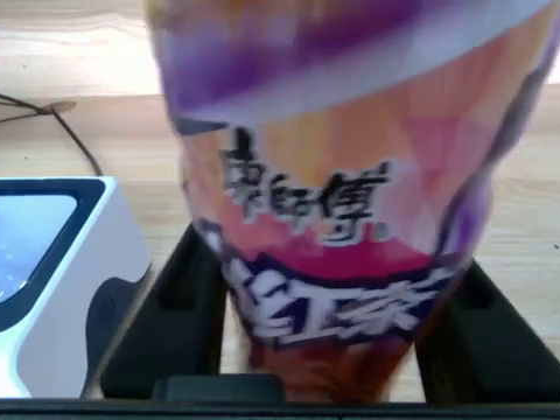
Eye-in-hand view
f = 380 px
| the surface at (21, 230) or the surface at (559, 266) farther away | The surface at (559, 266) |
| the surface at (12, 355) distance from viewpoint | 135 mm |
| camera-to-surface at (109, 71) distance | 458 mm |
